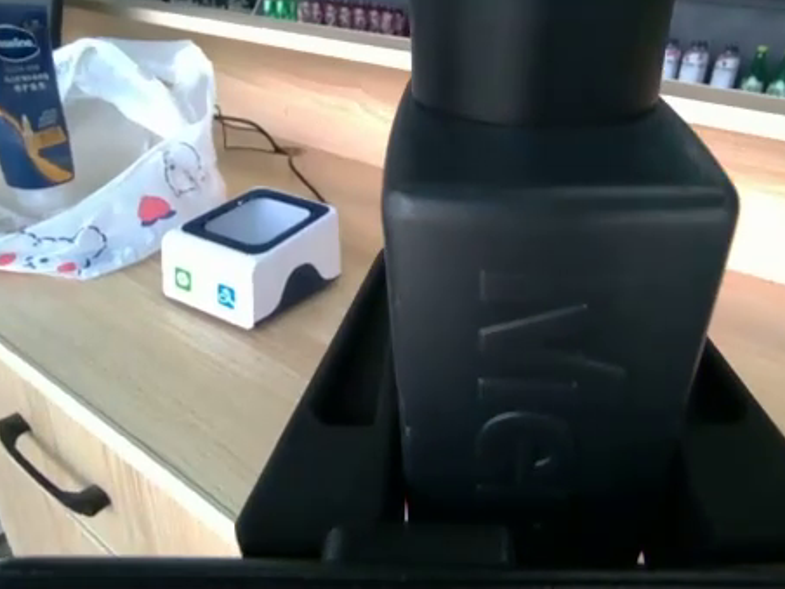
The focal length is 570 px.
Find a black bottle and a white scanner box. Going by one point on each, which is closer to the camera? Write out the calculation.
Black bottle: at (561, 197), depth ≈ 5.4 cm
White scanner box: at (252, 256), depth ≈ 40.7 cm
Depths: 5.4 < 40.7
Answer: black bottle
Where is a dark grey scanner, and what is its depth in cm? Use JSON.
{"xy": [530, 440], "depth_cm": 6.9}
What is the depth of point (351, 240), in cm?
58.8
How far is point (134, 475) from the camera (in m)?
0.335
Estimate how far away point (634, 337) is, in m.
0.061
